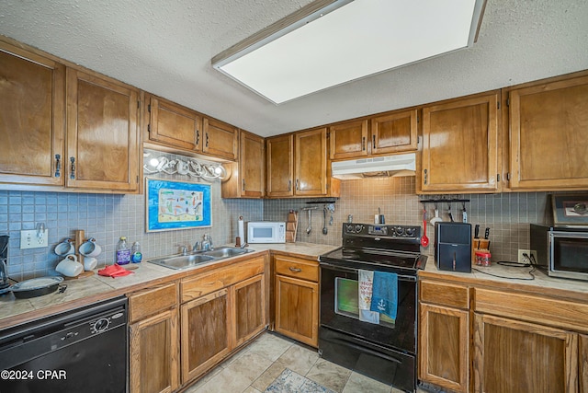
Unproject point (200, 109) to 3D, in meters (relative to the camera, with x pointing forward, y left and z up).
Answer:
(2.08, 0.80, 0.75)

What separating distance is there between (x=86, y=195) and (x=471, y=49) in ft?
8.49

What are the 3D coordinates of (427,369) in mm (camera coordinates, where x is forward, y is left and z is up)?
(1717, -951, -1229)

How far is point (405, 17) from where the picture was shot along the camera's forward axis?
0.96 m

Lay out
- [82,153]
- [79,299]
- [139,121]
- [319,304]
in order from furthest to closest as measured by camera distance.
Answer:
[319,304]
[139,121]
[82,153]
[79,299]

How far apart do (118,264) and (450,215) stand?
273 centimetres

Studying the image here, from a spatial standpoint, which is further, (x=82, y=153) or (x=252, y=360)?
(x=252, y=360)

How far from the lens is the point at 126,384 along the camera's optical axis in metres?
1.36

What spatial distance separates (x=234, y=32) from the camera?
3.80 ft

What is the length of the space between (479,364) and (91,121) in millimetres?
2930

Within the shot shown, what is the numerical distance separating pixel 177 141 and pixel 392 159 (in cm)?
181

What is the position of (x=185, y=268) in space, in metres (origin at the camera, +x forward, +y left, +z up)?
(1.75, 0.79, -0.52)

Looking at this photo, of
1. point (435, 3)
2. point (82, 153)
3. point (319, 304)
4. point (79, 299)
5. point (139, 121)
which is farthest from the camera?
point (319, 304)

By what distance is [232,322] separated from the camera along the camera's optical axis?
6.73ft

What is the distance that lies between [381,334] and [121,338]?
5.61 feet

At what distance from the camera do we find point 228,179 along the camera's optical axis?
268 centimetres

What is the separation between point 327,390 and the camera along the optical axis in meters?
1.73

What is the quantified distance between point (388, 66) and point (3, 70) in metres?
1.98

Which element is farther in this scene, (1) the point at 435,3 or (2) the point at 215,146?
(2) the point at 215,146

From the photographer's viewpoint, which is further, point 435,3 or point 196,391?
point 196,391

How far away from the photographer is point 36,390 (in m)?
1.06

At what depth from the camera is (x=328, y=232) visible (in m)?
2.78

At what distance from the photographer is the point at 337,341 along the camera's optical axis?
2004 mm
